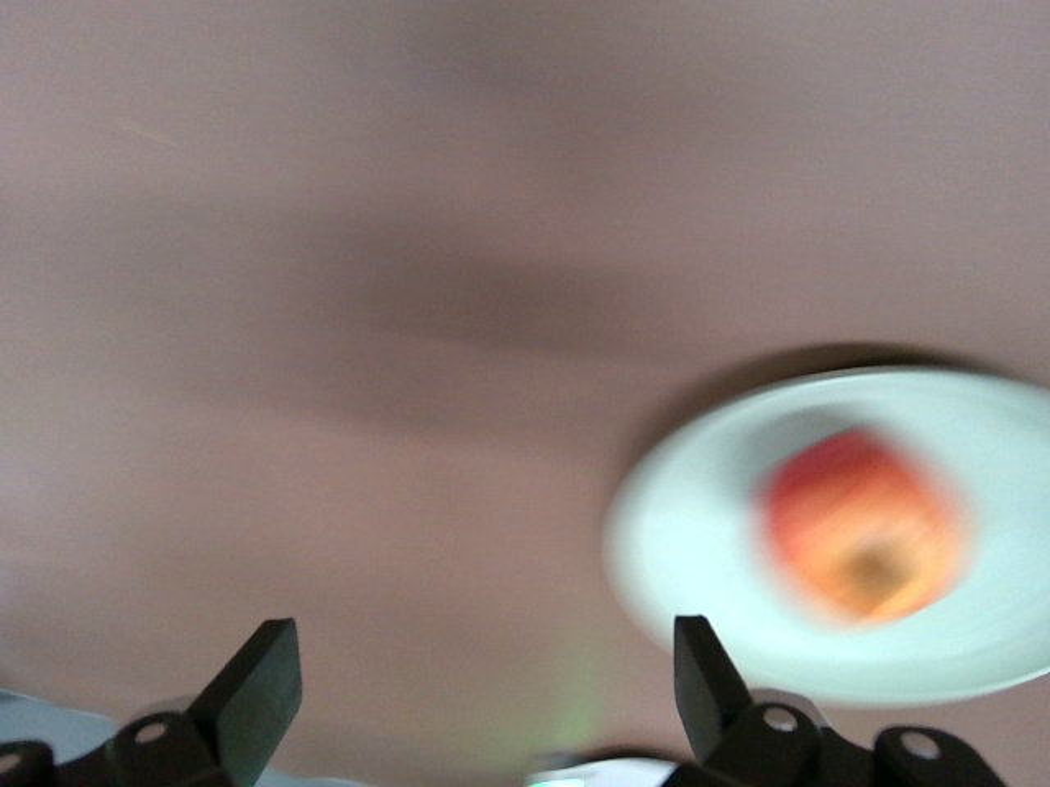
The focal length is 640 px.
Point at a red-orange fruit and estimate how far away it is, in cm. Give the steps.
Pixel: (862, 525)
Opposite edges: (802, 594), (920, 469)
Span in pixels = sqrt((920 - 802)**2 + (594 - 469)**2) = 172 px
Real span ~ 7.4 cm
Distance from the camera = focal length * real span / span in pixels = 640 * 7.4 / 172 = 27.5 cm
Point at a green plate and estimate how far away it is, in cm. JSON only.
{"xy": [985, 658], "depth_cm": 32.6}
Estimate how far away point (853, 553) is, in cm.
26.4
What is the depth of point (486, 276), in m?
0.288
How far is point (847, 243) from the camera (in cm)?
24.1
